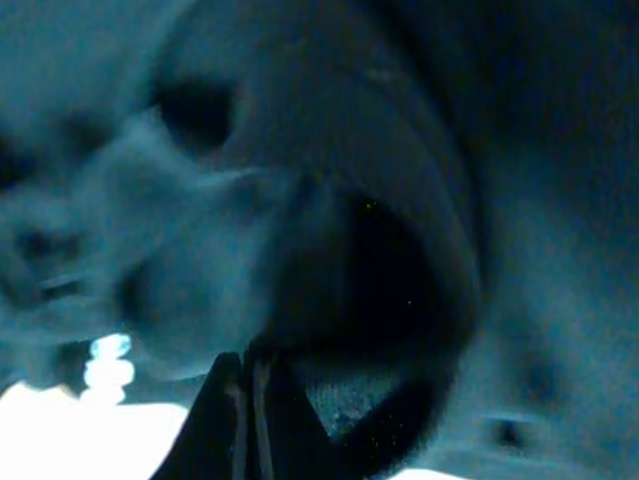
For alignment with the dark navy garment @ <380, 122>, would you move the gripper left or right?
right
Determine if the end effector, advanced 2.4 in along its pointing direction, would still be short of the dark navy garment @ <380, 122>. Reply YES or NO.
NO.
